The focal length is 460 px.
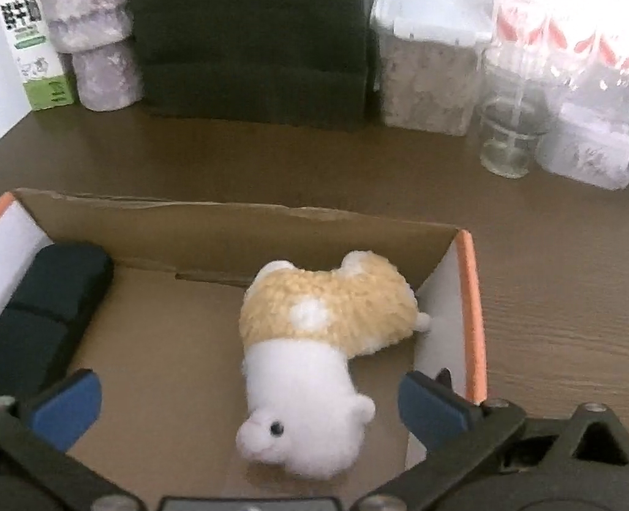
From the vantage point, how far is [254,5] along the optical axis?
0.392 m

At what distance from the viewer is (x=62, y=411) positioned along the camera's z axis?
0.092 m

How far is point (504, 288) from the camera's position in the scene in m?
0.321

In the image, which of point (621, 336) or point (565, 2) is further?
point (565, 2)

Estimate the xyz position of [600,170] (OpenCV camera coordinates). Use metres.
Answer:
(0.298, -0.087, 0.398)

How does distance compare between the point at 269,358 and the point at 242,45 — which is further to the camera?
the point at 242,45

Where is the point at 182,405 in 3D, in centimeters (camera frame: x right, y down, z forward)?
(-7.8, 9.1, 25.6)

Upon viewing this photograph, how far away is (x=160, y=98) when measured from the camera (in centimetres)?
48.7

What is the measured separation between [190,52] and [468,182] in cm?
31.2

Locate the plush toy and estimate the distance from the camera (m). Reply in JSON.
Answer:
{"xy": [311, 350], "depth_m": 0.225}

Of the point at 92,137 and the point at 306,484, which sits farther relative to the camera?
the point at 92,137

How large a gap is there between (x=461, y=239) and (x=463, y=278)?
0.027m

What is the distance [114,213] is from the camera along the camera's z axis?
0.968ft

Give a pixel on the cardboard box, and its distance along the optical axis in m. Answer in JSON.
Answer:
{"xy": [152, 216], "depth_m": 0.292}

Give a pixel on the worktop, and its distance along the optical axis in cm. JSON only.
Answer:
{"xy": [311, 167], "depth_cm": 42.6}

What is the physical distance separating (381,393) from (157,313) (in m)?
0.161

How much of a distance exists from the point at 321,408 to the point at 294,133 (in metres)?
0.329

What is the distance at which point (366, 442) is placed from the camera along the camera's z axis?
240 mm

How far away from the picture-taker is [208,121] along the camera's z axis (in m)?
0.489

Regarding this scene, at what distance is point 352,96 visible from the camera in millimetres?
438
